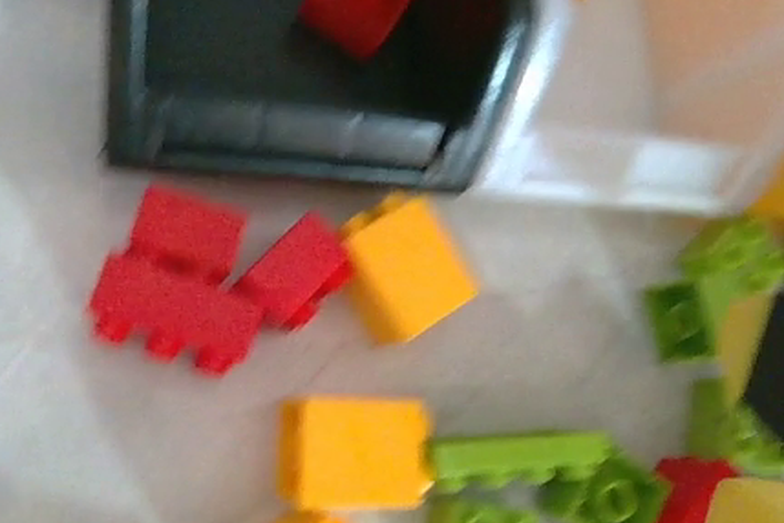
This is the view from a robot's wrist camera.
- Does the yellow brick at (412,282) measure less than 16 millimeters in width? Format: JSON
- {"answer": false}
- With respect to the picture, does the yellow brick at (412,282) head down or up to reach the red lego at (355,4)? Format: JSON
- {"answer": "up"}
